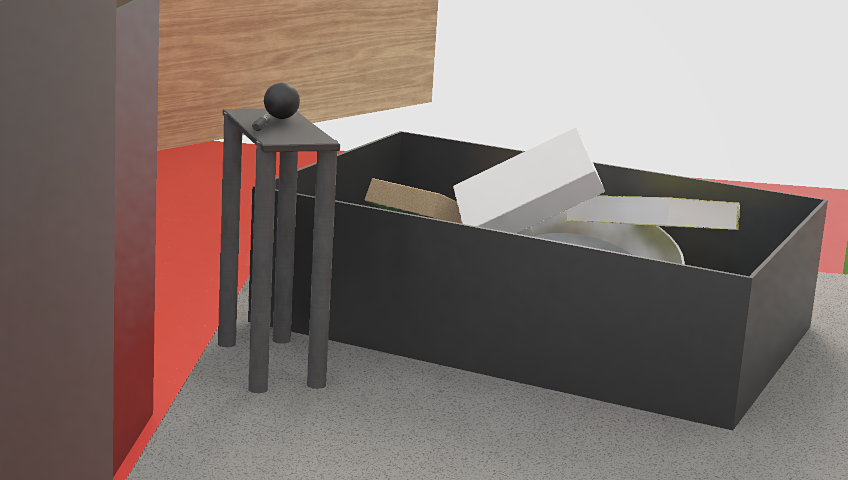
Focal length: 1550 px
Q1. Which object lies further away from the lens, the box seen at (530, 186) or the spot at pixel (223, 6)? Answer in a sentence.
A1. As for the box seen at (530, 186) and the spot at pixel (223, 6), the farther away is the spot at pixel (223, 6).

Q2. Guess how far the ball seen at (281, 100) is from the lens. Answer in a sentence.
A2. Seen from the camera, the ball seen at (281, 100) lies at a depth of 5.5 feet.

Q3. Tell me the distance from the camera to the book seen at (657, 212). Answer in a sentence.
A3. In camera coordinates, the book seen at (657, 212) has a depth of 6.0 feet.

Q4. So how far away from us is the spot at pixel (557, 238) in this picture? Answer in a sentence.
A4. The z-distance from the camera to the spot at pixel (557, 238) is 6.6 feet.

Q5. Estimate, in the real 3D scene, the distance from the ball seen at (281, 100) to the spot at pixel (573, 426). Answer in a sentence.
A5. Measured in 3D, the distance from the ball seen at (281, 100) to the spot at pixel (573, 426) is 1.5 feet.

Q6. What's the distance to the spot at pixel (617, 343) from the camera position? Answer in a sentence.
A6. The distance from the camera to the spot at pixel (617, 343) comes out to 5.5 feet.

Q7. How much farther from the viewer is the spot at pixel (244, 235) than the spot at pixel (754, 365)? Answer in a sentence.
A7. Subtracting the depth of the spot at pixel (754, 365) from that of the spot at pixel (244, 235) gives 11.9 feet.

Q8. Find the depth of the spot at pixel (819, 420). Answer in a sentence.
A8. Along the camera's viewing axis, the spot at pixel (819, 420) is 5.6 feet out.

